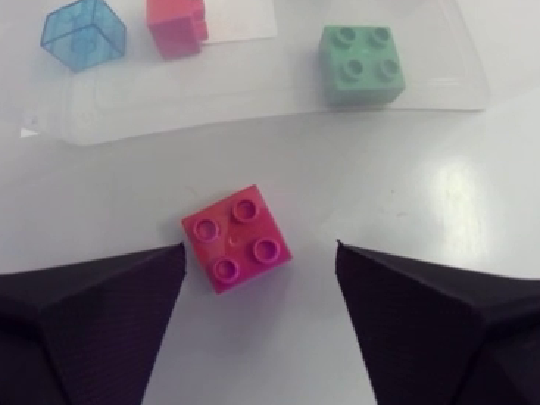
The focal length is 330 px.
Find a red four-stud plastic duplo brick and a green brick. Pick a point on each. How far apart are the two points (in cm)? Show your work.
Red four-stud plastic duplo brick: pixel (239, 246), depth ≈ 11.9 cm
Green brick: pixel (364, 78), depth ≈ 13.7 cm
Difference across the image ≈ 8.6 cm
Depth difference = 13.7 - 11.9 = 1.8 cm
Total distance = sqrt(difference across the image^2 + depth difference^2) = sqrt(8.6^2 + 1.8^2) = 8.8 cm
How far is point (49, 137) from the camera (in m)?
0.15
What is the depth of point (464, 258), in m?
0.13
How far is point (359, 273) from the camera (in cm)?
8.9
